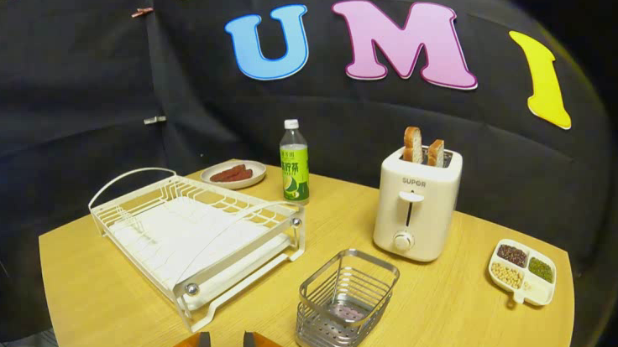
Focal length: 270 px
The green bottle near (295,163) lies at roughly 57 centimeters from the camera.
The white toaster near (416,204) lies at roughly 38 centimeters from the camera.
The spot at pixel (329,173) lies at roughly 85 centimeters from the camera.
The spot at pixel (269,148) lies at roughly 94 centimeters from the camera.
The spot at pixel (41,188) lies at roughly 68 centimeters from the camera.
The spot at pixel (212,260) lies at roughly 40 centimeters from the camera.
